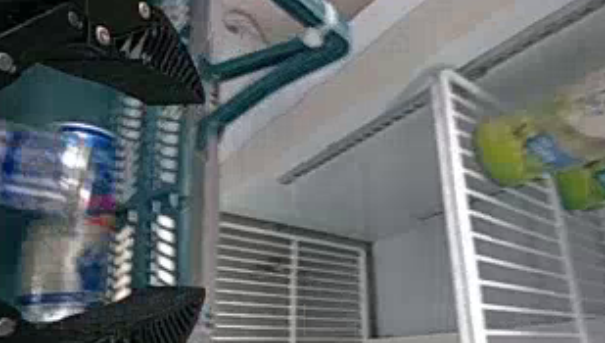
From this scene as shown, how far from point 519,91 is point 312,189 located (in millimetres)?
321

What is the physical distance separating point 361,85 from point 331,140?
0.293 feet

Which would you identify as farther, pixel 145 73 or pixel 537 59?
pixel 537 59

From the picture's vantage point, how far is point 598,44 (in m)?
0.320

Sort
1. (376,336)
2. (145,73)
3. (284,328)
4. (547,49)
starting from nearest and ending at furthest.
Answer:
(145,73), (547,49), (284,328), (376,336)

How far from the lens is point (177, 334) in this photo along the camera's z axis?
157mm

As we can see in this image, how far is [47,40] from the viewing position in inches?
4.75

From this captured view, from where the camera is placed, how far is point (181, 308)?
161mm

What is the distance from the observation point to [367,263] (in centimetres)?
85.3

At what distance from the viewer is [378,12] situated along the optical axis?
350 millimetres

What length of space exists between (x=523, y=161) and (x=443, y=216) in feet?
1.492

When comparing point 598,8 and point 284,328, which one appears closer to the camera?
point 598,8

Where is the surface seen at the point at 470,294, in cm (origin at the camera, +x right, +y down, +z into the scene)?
(11.1, 8.2, 26.7)

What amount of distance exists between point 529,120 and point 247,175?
1.228ft

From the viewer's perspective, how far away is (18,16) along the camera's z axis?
120mm

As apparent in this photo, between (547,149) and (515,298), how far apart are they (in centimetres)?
31.8

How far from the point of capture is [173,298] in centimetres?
16.4

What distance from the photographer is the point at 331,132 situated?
0.464 metres

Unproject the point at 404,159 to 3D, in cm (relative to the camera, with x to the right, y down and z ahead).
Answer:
(12.8, -1.4, 52.2)

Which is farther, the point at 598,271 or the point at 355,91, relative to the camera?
the point at 598,271

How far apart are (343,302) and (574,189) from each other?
49.9cm

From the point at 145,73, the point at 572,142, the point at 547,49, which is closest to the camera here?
the point at 145,73

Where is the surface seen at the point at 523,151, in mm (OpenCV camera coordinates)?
(162, -15, 296)
